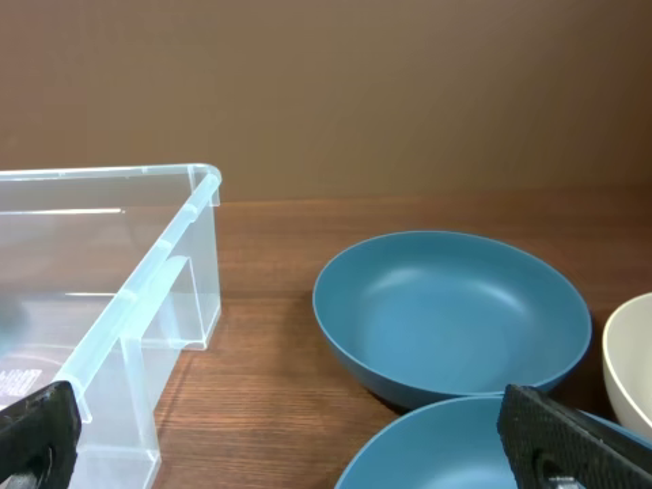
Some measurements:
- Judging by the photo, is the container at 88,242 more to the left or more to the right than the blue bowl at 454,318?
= left
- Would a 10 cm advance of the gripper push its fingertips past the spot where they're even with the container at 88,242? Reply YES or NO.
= NO
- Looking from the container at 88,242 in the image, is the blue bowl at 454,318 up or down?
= down
